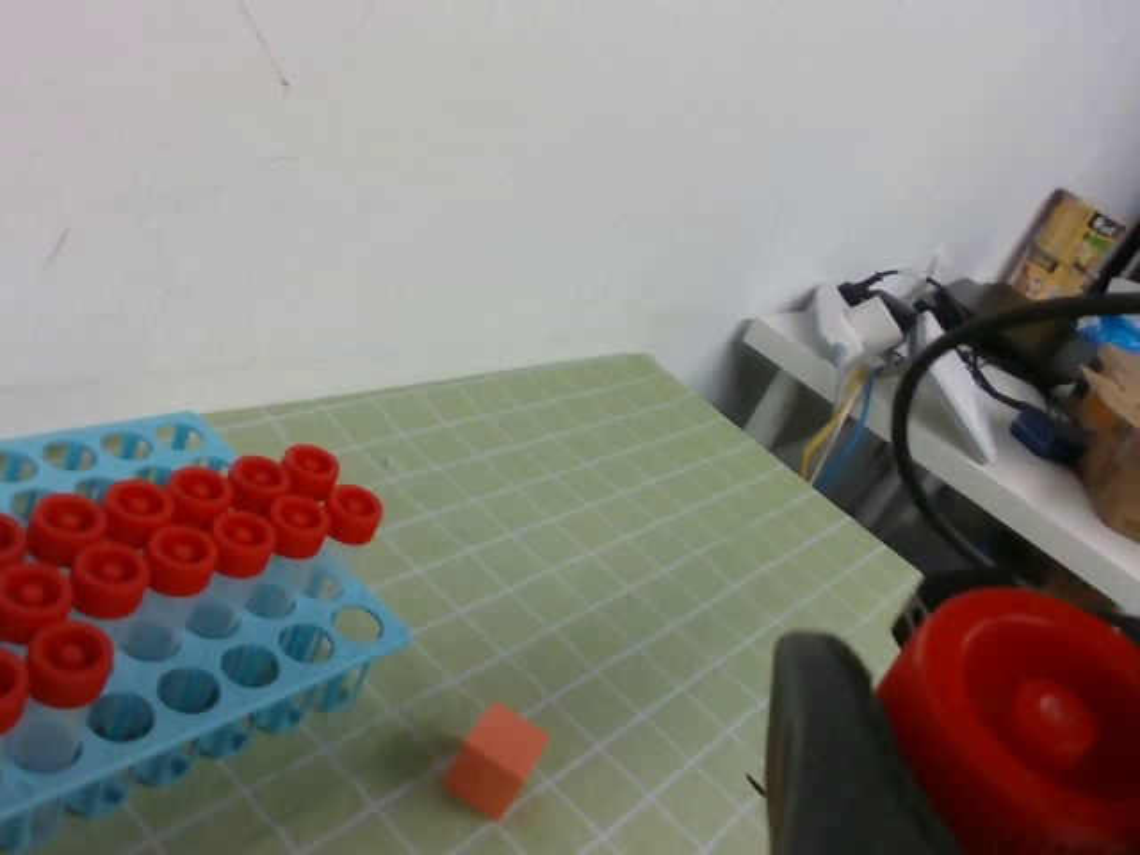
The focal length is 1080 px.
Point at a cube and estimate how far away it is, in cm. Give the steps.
Position in the image: (496, 759)
Edge pixels: (469, 805), (521, 716)
Apparent size = sqrt((521 - 469)**2 + (805 - 716)**2) = 103 px
Actual size ~ 4.9 cm
Depth = focal length * actual size / apparent size = 1080 * 4.9 / 103 = 51.4 cm
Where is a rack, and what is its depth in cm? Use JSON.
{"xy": [107, 437], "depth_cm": 57.7}
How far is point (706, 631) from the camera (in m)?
0.741
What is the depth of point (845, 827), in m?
0.075
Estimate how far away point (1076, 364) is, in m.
1.362
